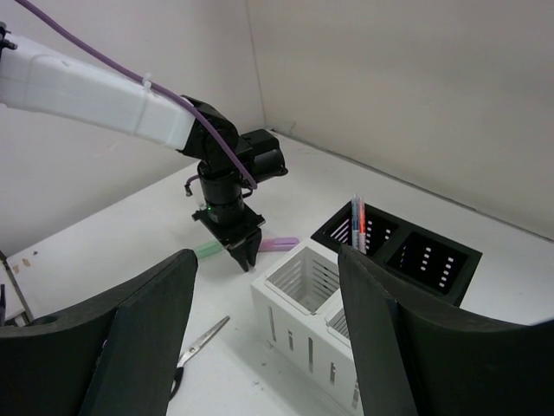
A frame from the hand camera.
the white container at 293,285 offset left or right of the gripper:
Right 25 mm.
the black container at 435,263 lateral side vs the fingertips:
Right.
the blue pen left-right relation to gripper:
Right.
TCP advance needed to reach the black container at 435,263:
158 mm.
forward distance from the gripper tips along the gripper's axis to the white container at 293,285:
141 mm.
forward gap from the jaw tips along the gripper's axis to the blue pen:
250 mm.
